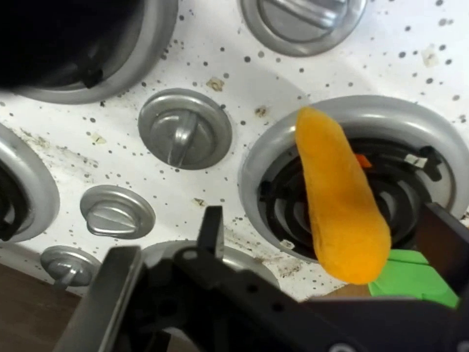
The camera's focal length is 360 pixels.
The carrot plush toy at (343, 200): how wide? 2.9 centimeters
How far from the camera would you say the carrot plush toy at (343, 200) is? 15.7 centimeters
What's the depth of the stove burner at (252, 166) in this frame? 20.8 centimeters
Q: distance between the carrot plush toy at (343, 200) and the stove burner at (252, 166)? 6.7 centimeters
